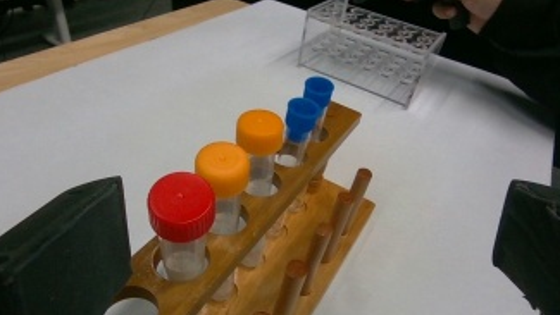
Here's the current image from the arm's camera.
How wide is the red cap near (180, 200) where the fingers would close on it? I'd put it at 2.0 cm.
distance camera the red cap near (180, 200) Its depth is about 11.8 cm.
